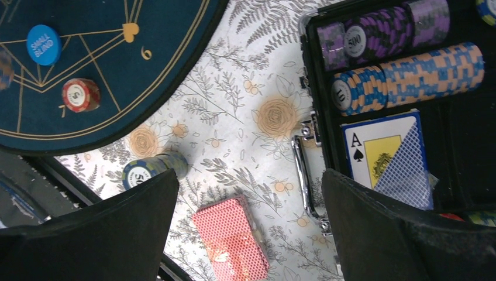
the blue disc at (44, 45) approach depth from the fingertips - 22 cm
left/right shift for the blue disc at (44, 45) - 26 cm to the left
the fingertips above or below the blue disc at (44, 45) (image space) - below
